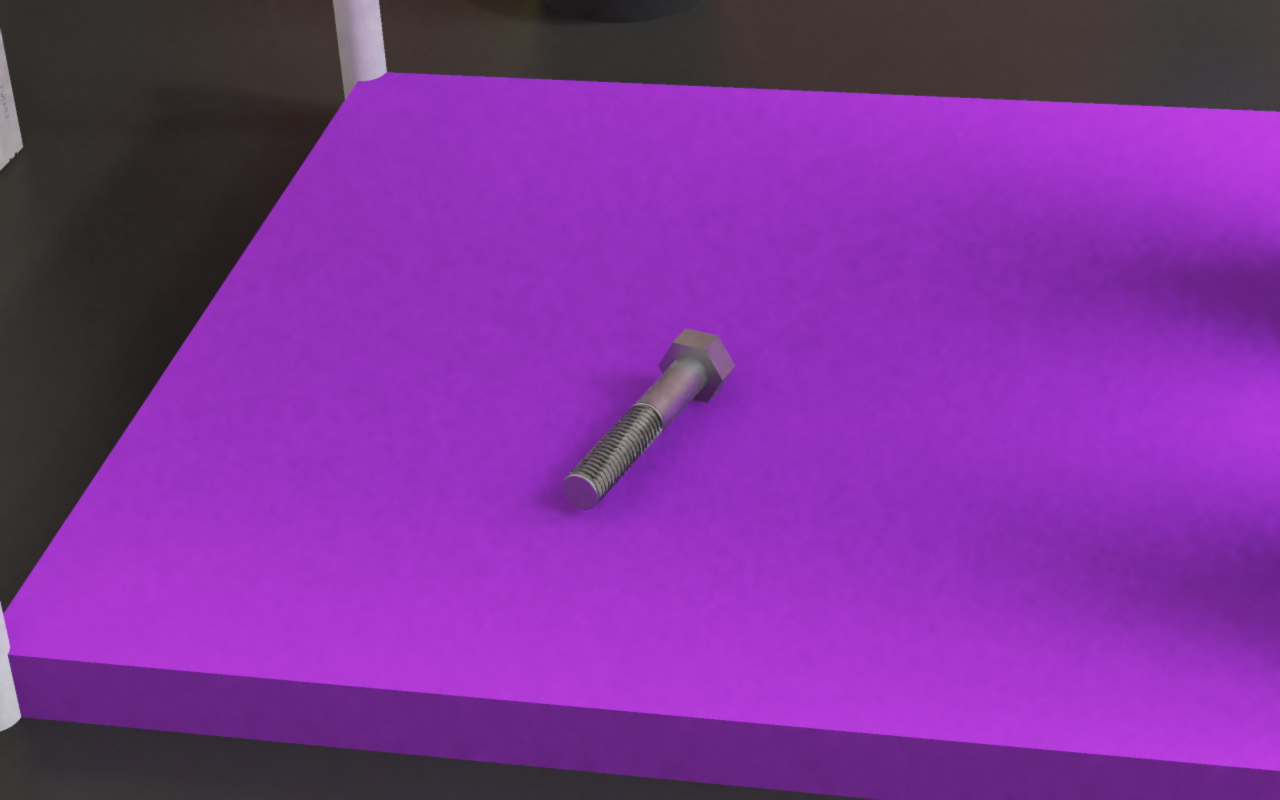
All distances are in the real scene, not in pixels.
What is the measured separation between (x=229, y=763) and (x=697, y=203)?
7.64 inches

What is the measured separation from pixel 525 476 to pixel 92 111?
23.4 centimetres

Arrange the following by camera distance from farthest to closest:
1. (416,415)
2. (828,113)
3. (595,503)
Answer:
(828,113) → (416,415) → (595,503)

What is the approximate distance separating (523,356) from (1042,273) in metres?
0.113

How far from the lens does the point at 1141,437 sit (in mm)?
536

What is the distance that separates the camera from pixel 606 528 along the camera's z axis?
0.519 m

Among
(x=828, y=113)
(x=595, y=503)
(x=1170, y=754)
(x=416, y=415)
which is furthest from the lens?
(x=828, y=113)

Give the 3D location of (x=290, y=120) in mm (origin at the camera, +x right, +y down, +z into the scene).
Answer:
(-89, -71, 705)

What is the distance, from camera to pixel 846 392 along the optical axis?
0.555 metres

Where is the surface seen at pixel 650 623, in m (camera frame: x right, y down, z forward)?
(0.002, 0.040, 0.494)

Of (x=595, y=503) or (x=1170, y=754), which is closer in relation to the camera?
(x=1170, y=754)

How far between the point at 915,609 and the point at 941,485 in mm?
40

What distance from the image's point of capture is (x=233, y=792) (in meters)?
0.483

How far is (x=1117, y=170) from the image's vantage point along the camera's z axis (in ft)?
2.062

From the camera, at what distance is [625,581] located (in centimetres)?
50.5

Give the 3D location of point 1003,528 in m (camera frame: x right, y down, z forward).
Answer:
(0.067, 0.024, 0.513)

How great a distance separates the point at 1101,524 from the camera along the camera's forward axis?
512 mm

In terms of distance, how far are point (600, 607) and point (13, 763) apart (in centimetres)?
10.8

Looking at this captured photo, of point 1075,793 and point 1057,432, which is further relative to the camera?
point 1057,432

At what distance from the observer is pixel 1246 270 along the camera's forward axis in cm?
58.7

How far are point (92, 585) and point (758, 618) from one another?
0.124m

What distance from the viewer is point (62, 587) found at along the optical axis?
0.513m
